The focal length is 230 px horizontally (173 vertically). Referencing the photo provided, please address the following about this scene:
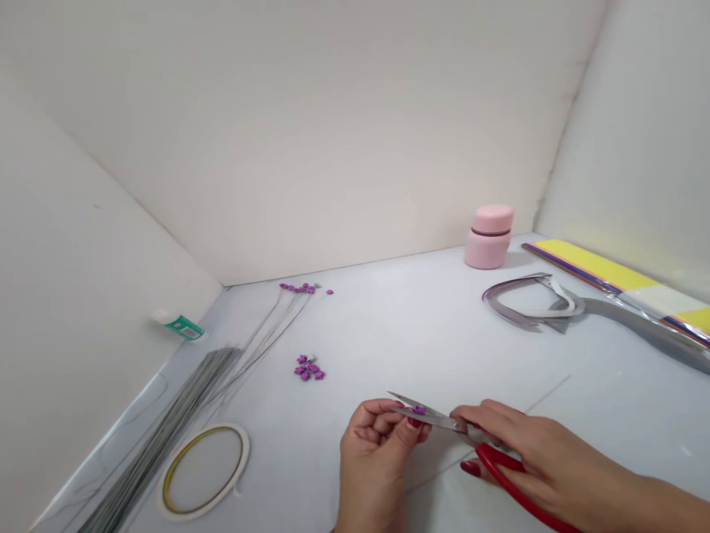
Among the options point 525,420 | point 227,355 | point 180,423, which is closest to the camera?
point 525,420

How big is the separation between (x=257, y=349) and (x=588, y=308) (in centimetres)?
55.1

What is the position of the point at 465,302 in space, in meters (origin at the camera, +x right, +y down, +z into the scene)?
(0.200, 0.087, 0.408)

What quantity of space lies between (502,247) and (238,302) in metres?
0.587

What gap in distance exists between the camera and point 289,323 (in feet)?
1.453

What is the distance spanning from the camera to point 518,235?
595mm

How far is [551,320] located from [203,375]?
55.2 centimetres

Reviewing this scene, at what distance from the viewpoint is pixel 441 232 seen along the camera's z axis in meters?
0.607

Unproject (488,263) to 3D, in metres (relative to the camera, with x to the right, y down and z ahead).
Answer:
(0.286, -0.009, 0.479)

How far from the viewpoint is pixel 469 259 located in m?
0.490

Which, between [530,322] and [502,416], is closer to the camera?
[502,416]

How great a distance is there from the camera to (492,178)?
22.72 inches

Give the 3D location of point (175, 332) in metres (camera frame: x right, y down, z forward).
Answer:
(-0.310, 0.153, 0.413)

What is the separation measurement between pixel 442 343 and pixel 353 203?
0.476 meters

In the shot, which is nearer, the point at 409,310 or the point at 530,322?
the point at 530,322

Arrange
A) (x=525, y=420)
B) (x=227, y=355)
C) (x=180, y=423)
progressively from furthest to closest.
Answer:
(x=227, y=355) → (x=180, y=423) → (x=525, y=420)

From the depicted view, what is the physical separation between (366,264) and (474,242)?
25.5 cm

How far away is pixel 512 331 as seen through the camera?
338 mm

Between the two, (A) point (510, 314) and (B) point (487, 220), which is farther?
(B) point (487, 220)

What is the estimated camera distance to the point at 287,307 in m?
0.484

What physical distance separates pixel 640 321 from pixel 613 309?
0.033 m

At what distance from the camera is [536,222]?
576mm

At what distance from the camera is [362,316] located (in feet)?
1.379
